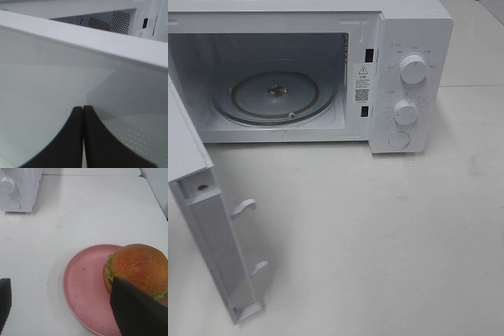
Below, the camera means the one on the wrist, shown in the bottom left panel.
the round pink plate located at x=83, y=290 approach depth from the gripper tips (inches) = 8.2
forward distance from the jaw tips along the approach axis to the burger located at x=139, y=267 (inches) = 5.7
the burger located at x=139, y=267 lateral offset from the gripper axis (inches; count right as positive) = 5.1
